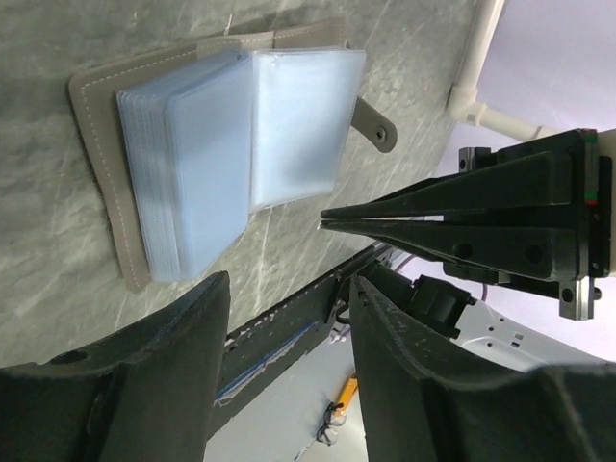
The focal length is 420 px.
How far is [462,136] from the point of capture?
2.476 feet

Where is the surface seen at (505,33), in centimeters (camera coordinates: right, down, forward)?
(33.1, -33.1, 69.3)

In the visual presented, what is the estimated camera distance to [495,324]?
1.635ft

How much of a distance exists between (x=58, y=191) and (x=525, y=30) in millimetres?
760

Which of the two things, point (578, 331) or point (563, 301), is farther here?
point (578, 331)

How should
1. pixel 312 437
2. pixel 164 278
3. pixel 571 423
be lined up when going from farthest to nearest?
pixel 312 437
pixel 164 278
pixel 571 423

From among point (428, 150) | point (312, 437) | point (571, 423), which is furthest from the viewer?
point (312, 437)

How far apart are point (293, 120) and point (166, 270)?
0.102 m

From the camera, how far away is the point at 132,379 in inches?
2.76

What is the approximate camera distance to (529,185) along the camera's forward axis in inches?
6.79

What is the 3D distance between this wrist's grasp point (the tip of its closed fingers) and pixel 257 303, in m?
0.206

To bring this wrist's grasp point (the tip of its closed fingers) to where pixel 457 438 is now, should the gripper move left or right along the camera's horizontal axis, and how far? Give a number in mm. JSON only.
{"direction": "right", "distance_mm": 27}

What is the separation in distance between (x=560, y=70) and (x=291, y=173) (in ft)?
2.070

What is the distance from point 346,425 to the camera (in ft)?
3.452

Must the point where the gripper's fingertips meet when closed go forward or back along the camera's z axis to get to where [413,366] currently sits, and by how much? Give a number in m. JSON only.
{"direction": "back", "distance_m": 0.078}

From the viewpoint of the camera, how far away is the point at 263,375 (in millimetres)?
425

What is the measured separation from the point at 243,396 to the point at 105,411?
1.205 feet

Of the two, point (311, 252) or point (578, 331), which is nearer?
point (311, 252)

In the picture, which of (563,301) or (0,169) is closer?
(0,169)

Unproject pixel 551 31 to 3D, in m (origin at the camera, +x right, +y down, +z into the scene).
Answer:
(0.390, -0.319, 0.661)

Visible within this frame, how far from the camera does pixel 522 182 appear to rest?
17.5 centimetres

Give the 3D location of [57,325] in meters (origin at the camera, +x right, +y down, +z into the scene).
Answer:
(-0.110, 0.042, 0.181)

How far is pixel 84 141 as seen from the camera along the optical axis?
0.150m

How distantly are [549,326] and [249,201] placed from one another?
28.39 inches

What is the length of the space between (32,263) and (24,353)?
4.5cm

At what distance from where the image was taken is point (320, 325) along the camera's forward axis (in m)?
0.524

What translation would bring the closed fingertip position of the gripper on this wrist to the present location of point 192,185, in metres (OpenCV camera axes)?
(-0.042, -0.038, 0.026)
